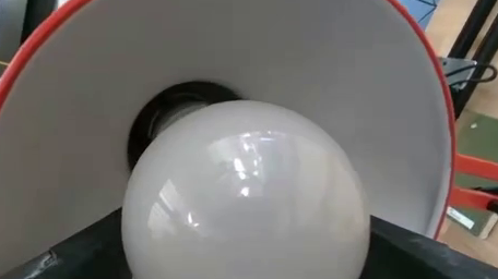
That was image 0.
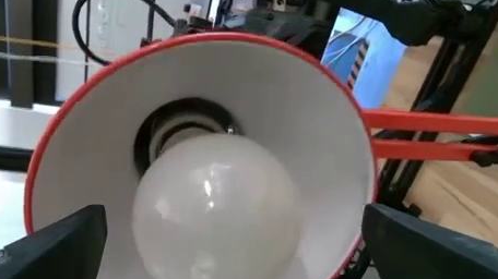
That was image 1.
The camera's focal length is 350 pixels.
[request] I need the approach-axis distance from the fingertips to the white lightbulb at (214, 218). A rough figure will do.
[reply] 10 mm
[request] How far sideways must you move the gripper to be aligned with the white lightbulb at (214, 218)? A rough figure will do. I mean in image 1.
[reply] 7 mm to the left
